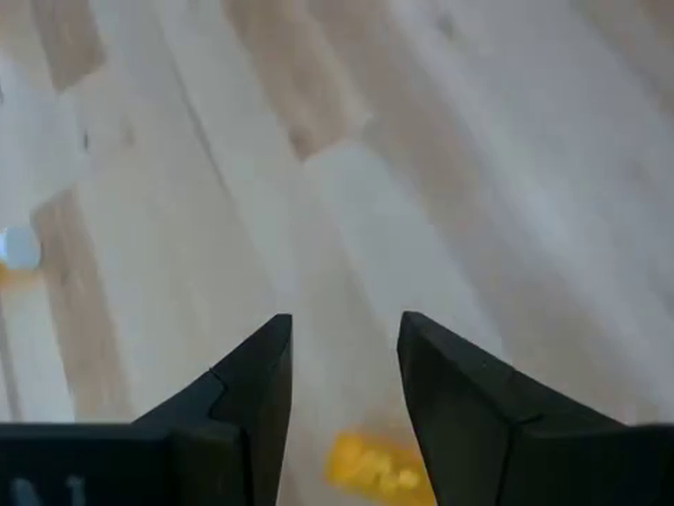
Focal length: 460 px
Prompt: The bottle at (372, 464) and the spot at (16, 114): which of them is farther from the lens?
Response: spot at (16, 114)

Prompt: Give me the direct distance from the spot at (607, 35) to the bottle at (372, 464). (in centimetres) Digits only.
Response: 22.3

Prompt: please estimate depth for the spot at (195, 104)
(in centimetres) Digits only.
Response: 27.3

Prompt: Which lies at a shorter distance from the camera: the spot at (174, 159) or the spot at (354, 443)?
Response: spot at (354, 443)

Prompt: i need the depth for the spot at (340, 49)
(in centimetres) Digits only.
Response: 25.6

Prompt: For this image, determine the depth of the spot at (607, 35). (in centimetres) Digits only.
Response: 22.0

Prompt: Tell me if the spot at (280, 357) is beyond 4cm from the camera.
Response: yes

